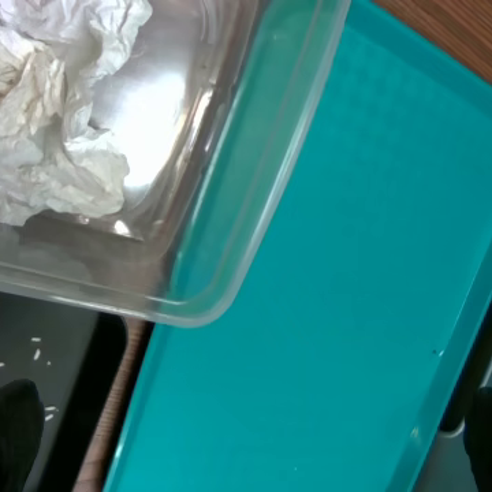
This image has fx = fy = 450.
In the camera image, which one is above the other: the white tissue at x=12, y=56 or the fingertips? the white tissue at x=12, y=56
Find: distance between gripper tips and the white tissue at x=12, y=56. 0.169 meters
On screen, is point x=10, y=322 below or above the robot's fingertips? above
